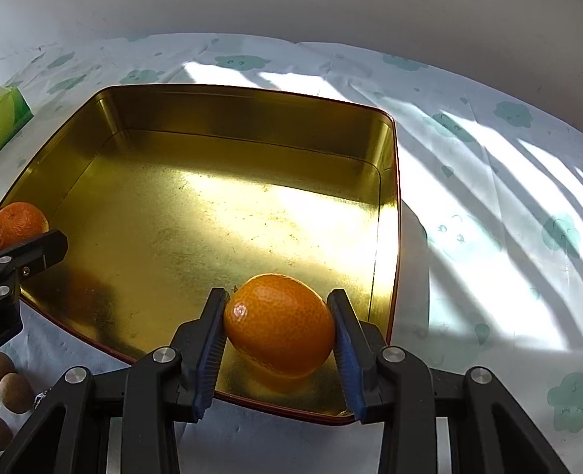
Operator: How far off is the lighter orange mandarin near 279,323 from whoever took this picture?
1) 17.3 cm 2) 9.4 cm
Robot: 2
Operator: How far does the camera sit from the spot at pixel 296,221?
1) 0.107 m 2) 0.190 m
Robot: 2
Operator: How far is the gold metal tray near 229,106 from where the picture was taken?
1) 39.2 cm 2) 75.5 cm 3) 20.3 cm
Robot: 3
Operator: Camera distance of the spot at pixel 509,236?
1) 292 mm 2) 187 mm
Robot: 2
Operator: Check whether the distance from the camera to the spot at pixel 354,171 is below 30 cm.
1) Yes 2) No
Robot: 1
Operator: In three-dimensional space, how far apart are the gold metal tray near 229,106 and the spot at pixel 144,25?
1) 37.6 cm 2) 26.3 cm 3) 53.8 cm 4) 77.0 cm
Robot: 3
